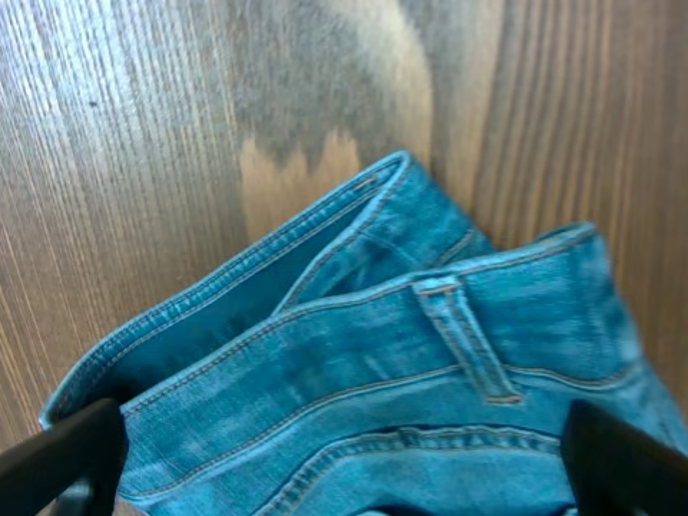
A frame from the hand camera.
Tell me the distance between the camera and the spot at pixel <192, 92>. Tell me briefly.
Maybe 17 cm.
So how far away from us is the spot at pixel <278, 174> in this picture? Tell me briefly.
18 cm from the camera.
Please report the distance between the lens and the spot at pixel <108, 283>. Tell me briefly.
The depth is 19 cm.
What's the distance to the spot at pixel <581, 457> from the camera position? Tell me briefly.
I'd say 9 cm.
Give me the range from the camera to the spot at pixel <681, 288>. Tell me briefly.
The spot at pixel <681, 288> sits about 19 cm away.
